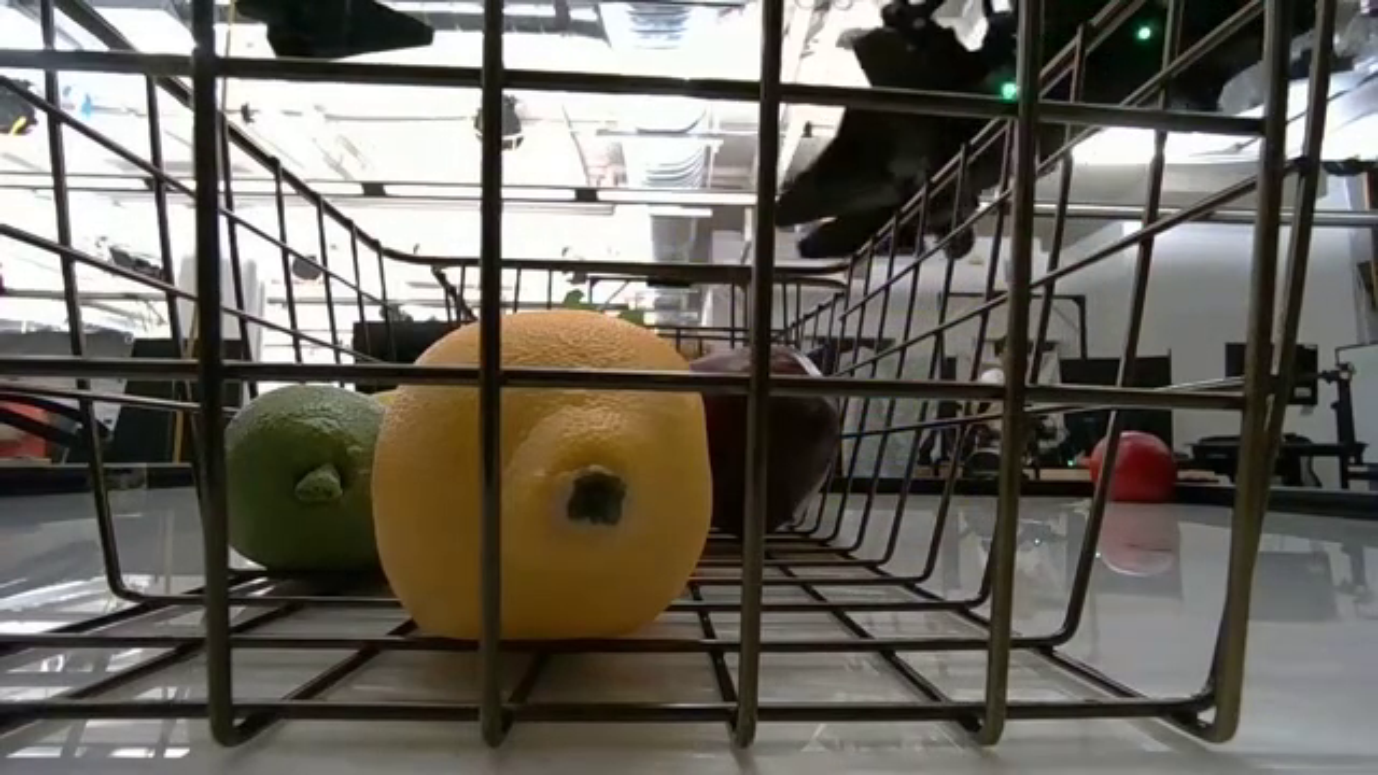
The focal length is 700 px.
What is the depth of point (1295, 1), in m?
0.32
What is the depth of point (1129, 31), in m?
0.32
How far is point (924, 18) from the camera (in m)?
0.35
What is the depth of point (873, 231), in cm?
42.7
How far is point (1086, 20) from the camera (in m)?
0.33
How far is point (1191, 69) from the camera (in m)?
0.32
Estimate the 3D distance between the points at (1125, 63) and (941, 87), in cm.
8.1
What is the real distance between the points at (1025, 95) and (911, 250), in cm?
10.7
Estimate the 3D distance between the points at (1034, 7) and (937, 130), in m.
0.12
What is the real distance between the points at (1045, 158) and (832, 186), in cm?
11.0
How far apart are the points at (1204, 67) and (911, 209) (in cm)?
15.0
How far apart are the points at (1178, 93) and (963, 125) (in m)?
0.10
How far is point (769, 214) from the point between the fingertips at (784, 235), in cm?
3.3
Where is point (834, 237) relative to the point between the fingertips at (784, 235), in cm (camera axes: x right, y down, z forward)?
3.3, -0.2, 1.7
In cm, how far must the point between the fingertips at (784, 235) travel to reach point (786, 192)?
4.1
